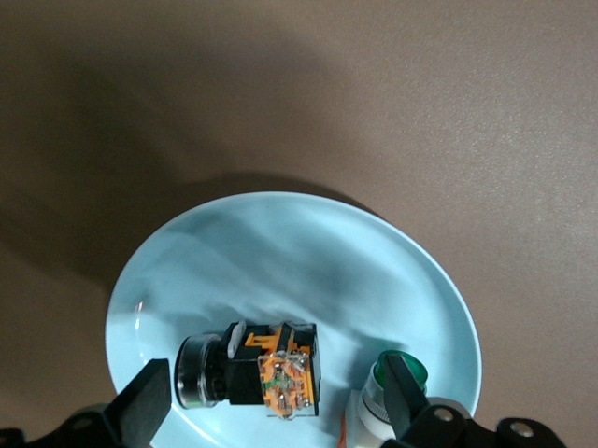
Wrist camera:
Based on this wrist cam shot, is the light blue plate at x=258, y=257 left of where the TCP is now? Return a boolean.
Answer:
True
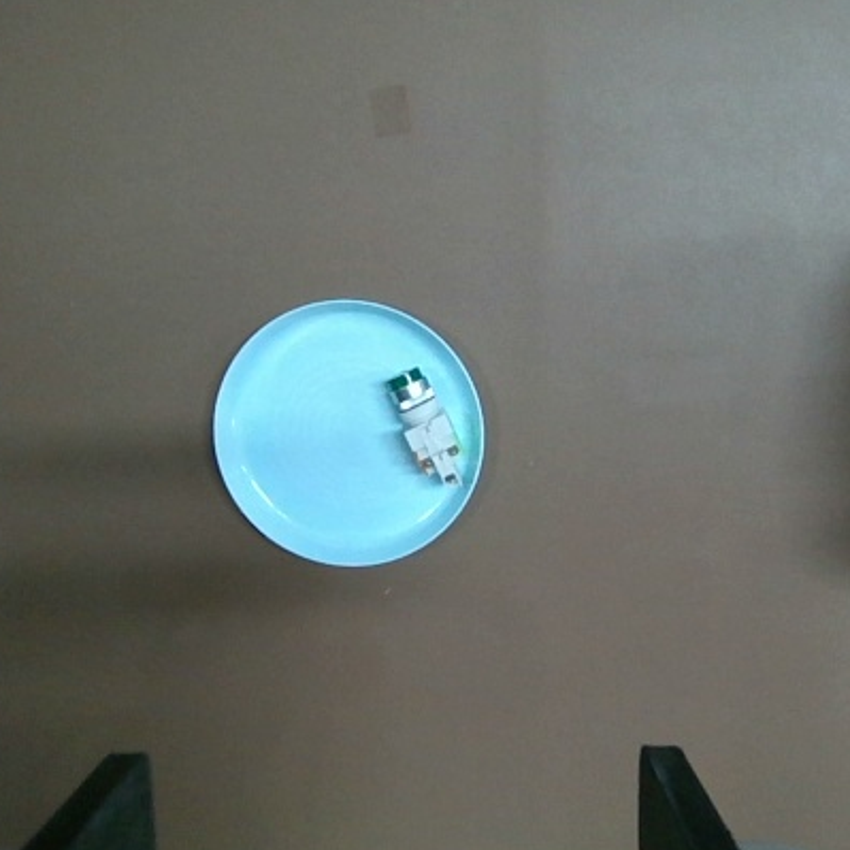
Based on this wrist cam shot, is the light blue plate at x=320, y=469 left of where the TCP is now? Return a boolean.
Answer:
True
